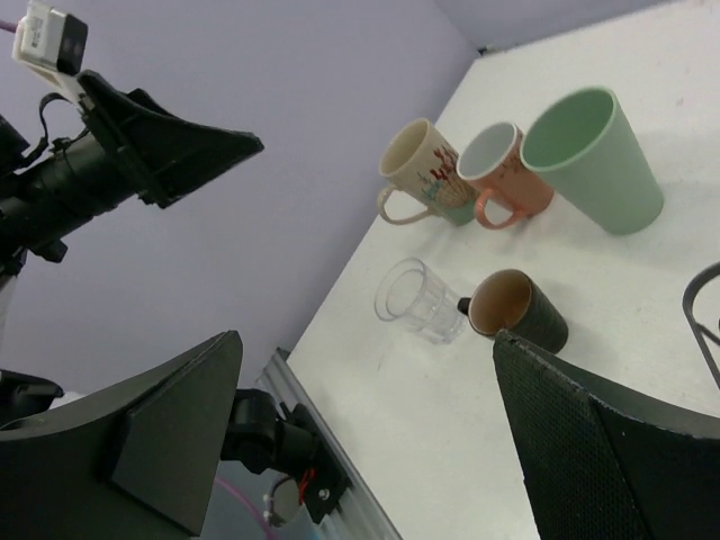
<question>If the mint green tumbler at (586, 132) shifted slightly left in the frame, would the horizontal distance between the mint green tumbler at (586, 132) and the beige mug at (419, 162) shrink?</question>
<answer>Yes.</answer>
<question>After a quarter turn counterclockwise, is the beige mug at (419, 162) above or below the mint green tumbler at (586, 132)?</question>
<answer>Below.</answer>
